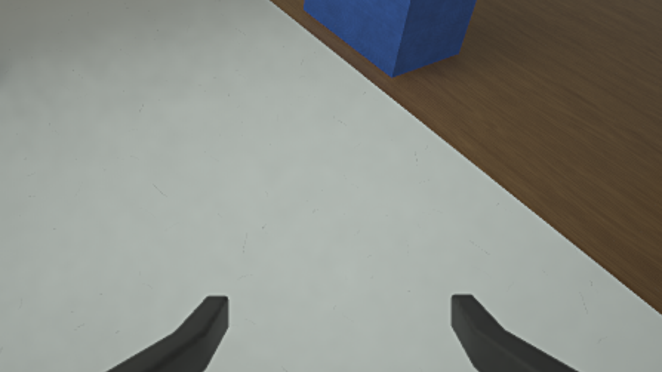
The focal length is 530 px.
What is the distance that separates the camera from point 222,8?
53.3 centimetres

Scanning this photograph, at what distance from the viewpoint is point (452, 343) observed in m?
0.302

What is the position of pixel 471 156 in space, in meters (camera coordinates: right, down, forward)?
(0.386, -0.081, 1.439)

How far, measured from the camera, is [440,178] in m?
0.396

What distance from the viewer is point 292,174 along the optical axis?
0.380m

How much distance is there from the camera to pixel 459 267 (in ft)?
1.116

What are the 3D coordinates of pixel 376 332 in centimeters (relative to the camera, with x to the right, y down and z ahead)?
(2.6, 8.2, 30.1)

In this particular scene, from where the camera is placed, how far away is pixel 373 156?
404 mm

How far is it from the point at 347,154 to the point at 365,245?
0.085m

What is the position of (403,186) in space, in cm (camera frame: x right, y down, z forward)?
(5.3, 0.0, 38.6)

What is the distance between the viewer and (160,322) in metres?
0.290

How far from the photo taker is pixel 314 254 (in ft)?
1.094

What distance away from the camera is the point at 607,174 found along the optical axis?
1.459 meters

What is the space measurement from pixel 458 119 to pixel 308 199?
126.5 cm
